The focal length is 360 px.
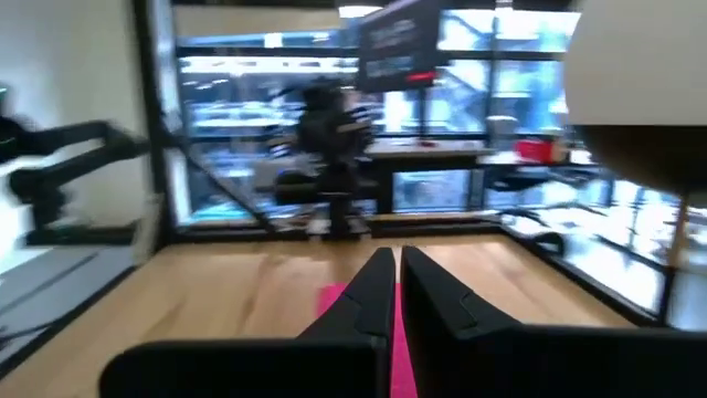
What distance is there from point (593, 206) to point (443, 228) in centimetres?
344.4

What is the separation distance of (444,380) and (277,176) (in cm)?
105.7

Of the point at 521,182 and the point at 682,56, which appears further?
the point at 521,182

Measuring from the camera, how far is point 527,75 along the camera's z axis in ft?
12.175

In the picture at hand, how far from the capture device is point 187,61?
131.51 inches

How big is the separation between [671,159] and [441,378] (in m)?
0.257

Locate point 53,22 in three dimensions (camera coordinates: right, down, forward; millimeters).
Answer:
(-2131, -1231, 2456)

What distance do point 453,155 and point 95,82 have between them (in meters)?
2.744

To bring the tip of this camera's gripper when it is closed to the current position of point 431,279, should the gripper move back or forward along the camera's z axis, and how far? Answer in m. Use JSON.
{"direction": "back", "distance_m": 0.029}

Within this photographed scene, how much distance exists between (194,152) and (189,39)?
10.266 ft

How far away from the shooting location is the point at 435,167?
3.822 ft

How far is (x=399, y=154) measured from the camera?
1109 millimetres

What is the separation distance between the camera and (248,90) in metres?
3.454

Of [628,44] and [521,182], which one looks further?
[521,182]

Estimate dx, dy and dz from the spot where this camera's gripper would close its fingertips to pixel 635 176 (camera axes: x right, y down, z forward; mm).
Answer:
(186, -36, 144)

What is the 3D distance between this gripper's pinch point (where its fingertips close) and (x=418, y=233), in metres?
0.705

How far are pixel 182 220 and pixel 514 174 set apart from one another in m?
3.098

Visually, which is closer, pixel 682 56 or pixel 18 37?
pixel 682 56

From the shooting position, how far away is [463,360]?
0.170 feet

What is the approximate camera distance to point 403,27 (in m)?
1.246

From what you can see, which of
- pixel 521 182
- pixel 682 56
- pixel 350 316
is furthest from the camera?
pixel 521 182

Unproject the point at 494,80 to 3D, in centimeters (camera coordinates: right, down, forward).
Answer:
(139.2, -125.3, 371.3)

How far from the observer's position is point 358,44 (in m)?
1.477

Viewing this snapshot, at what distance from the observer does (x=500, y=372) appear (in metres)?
0.041

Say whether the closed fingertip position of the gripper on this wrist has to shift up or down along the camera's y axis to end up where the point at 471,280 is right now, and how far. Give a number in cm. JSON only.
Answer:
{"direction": "down", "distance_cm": 11.2}

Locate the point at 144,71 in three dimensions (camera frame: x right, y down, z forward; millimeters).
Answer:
(-406, -242, 664)

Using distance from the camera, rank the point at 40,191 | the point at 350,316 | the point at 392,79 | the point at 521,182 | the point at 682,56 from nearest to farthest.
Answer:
the point at 350,316 < the point at 682,56 < the point at 40,191 < the point at 392,79 < the point at 521,182
